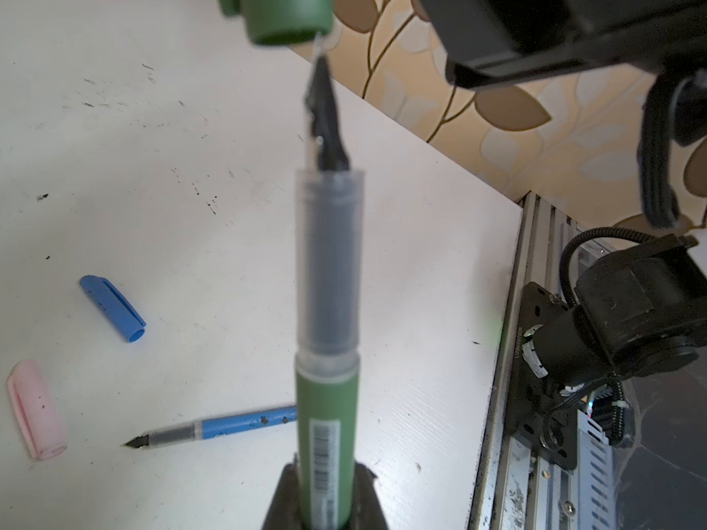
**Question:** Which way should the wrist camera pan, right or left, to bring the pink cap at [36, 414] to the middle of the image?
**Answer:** left

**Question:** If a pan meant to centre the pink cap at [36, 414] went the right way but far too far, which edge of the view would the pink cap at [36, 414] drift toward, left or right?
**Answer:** right

